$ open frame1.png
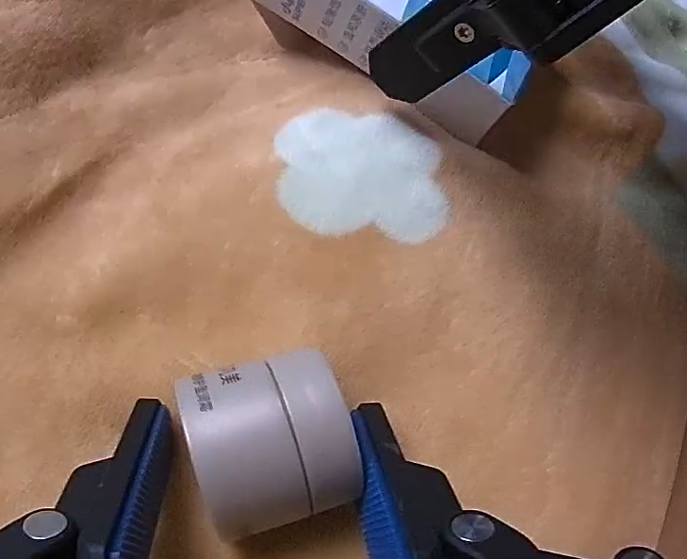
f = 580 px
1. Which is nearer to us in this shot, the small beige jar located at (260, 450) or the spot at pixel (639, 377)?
small beige jar located at (260, 450)
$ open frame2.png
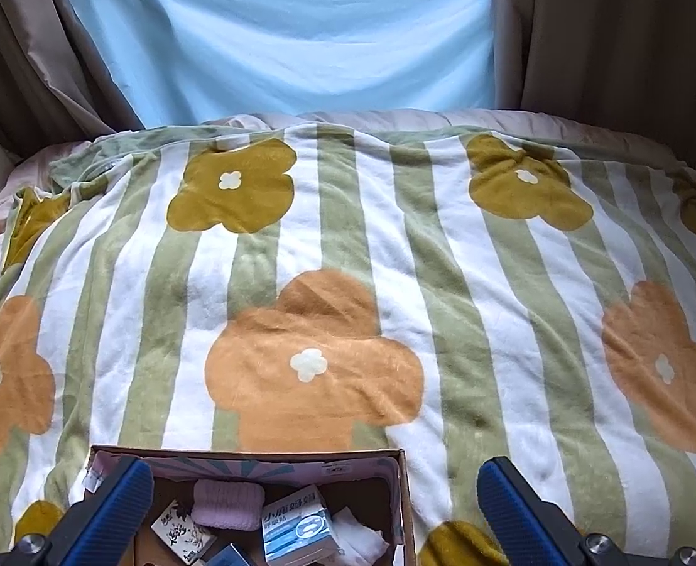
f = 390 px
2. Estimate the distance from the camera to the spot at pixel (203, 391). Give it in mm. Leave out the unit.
453
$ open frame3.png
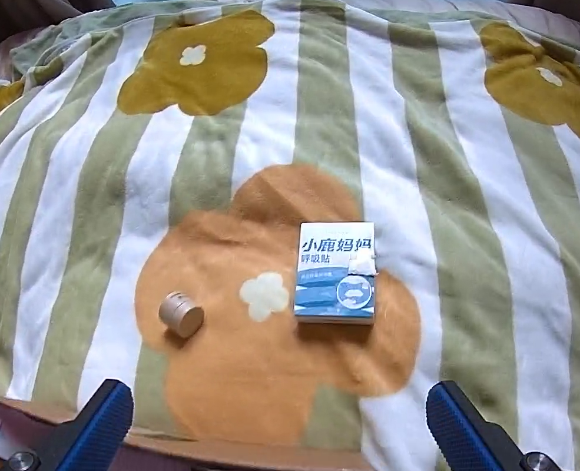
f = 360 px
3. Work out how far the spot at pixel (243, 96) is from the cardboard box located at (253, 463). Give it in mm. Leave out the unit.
414
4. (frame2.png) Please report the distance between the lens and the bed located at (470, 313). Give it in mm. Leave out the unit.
485
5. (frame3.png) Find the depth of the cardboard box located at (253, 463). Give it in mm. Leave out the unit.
171
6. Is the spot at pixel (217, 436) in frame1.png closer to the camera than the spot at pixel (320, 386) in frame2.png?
yes
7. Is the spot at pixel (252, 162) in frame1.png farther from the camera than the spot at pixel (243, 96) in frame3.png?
no
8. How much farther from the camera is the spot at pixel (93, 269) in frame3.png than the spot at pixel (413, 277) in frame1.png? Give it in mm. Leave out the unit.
222
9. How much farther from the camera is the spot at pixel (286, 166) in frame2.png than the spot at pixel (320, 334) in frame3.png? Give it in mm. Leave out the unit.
403
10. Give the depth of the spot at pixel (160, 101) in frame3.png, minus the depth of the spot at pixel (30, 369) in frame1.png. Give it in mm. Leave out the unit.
354
